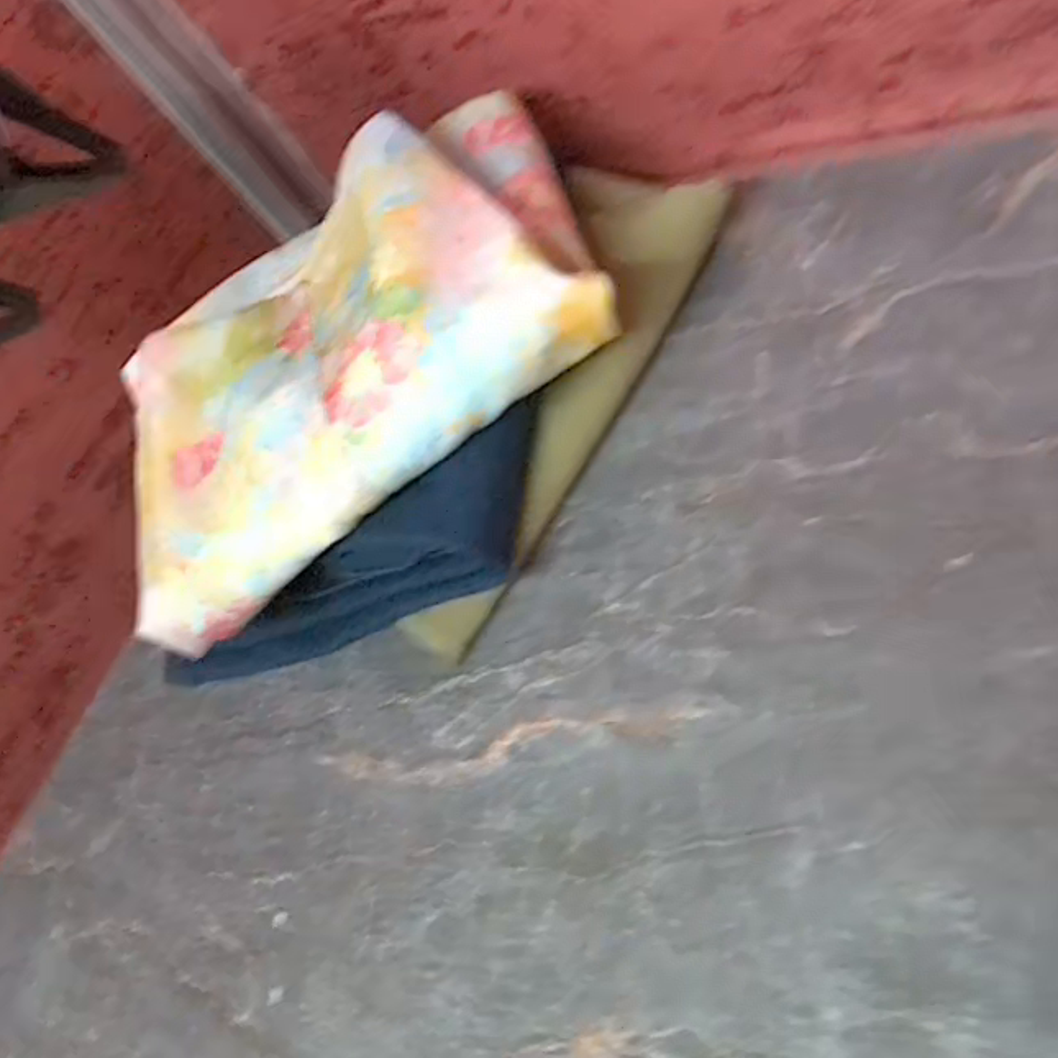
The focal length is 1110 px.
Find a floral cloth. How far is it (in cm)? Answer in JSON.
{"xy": [397, 323], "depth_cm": 44.1}
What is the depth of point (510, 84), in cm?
58.7
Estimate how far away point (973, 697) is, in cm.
31.7
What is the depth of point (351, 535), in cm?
46.5
